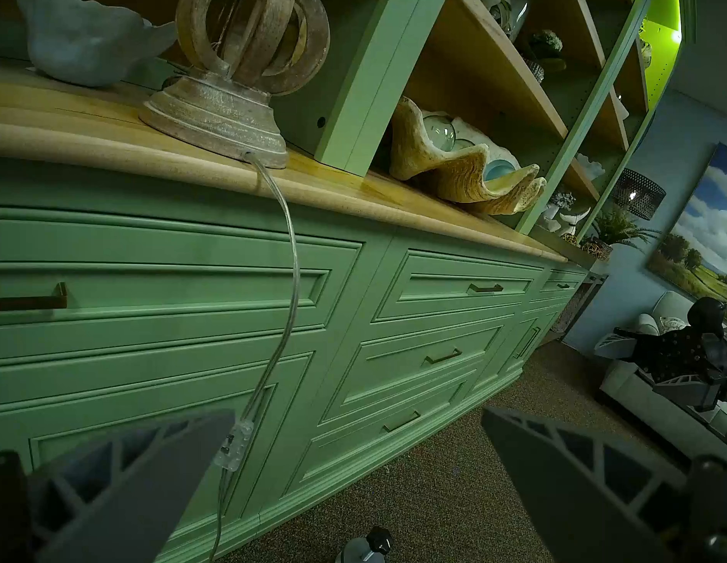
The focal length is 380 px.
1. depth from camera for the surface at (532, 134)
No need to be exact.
119 centimetres from the camera.
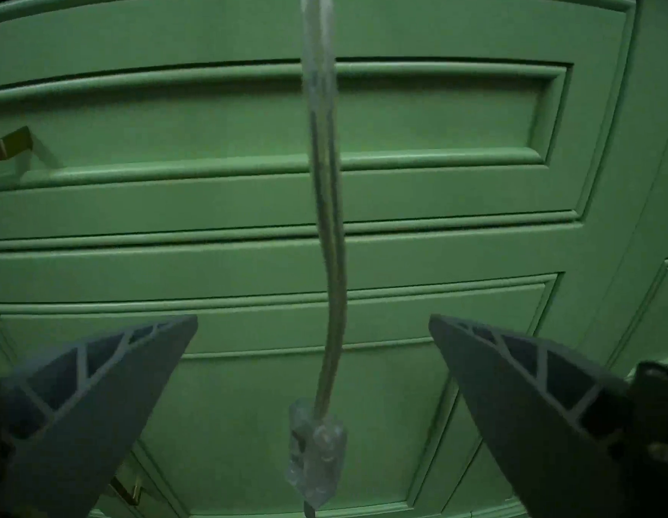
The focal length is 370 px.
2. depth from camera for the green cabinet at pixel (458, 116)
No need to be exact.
18 centimetres from the camera.
